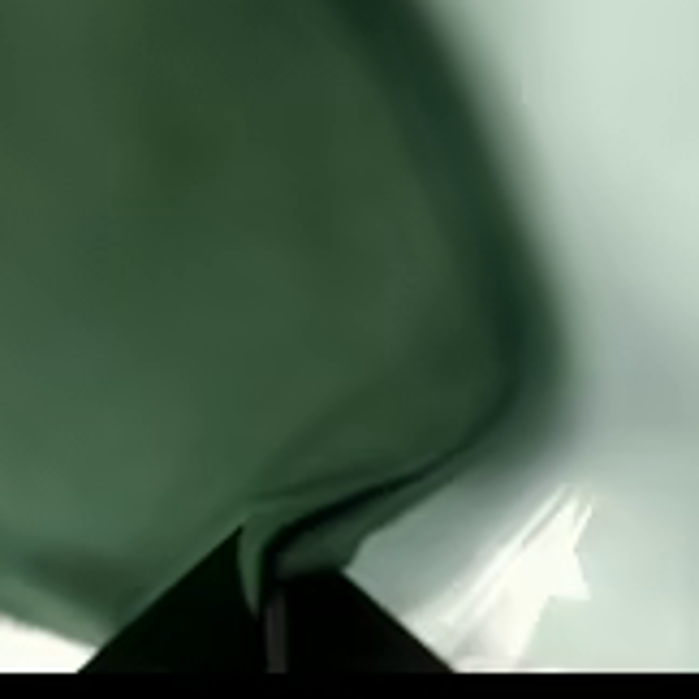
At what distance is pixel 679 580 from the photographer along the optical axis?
16.2cm

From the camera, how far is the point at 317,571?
6.61 inches

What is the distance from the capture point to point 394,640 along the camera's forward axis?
5.54 inches

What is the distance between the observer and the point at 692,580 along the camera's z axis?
16.0cm

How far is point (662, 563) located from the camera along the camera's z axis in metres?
0.16
